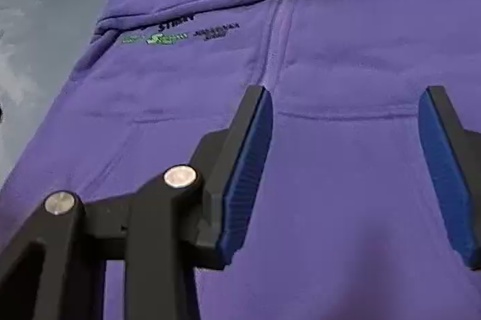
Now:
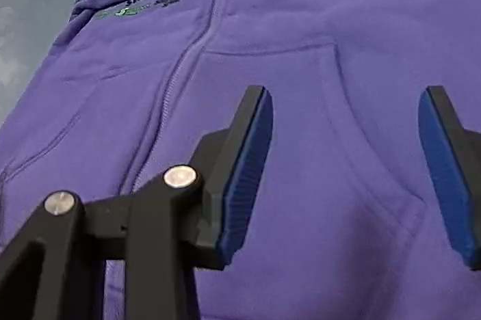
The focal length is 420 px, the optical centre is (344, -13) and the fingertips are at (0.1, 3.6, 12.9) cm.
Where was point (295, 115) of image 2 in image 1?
[373, 187]
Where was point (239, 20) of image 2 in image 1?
[303, 73]
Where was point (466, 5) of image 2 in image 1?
out of view
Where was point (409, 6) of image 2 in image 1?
out of view
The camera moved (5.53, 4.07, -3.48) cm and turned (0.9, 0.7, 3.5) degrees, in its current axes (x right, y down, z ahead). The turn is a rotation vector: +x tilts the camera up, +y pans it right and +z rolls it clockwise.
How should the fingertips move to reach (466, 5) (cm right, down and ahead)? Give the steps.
In image 1: out of view, so can't triangulate
Depth by eye ≈ 26.4 cm
Right of the camera ≈ 7.9 cm
Down from the camera ≈ 1.1 cm
Offset = (right, down, depth) − fingertips = (7.9, 1.1, 26.4) − (0.1, 3.6, 12.9) = (7.8, -2.5, 13.5) cm
Between the fingers? no
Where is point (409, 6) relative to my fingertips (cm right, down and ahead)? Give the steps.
In image 1: out of view, so can't triangulate
Depth by eye ≈ 28.2 cm
Right of the camera = (x − centre x) × depth ÷ focal length = (409 − 344) × 28.2 ÷ 420 = 4.4 cm
Down from the camera = (y − centre y) × depth ÷ focal length = (6 − (-13)) × 28.2 ÷ 420 = 1.3 cm
Offset = (right, down, depth) − fingertips = (4.4, 1.3, 28.2) − (0.1, 3.6, 12.9) = (4.3, -2.3, 15.3) cm
Between the fingers? no
